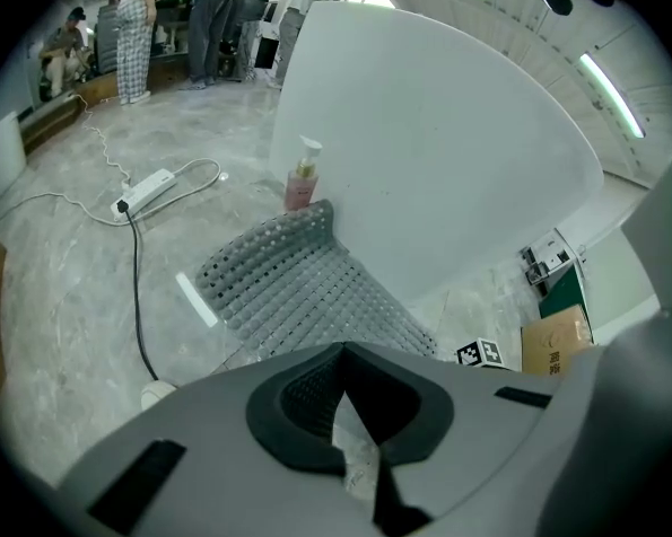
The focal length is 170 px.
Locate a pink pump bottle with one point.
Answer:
[302,177]

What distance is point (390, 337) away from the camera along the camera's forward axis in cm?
44.3

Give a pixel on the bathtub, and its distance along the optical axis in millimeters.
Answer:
[428,146], 244 millimeters

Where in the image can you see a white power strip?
(145,191)

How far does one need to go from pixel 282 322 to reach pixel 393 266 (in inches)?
12.55

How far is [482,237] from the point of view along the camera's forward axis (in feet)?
0.900

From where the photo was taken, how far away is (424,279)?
16.54 inches

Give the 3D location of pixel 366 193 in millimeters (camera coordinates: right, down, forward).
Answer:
(74, -182, 385)

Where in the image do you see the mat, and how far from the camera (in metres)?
(302, 287), 0.420 metres

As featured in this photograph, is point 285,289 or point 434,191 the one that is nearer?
point 434,191

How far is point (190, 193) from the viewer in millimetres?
407

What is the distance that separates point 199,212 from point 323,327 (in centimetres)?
47.2

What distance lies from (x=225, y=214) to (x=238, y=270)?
20.2 cm

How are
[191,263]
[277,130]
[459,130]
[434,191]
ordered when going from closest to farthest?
[459,130], [434,191], [191,263], [277,130]

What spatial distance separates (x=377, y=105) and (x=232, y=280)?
48.1 cm

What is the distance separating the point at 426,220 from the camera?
13.10 inches

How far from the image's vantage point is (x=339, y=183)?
1.363 feet

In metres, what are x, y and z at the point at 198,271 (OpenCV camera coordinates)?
(-0.326, 0.010, 0.340)

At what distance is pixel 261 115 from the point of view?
780 millimetres

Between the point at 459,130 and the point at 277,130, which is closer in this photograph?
the point at 459,130

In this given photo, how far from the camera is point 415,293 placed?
46.6 cm

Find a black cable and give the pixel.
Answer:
(137, 302)
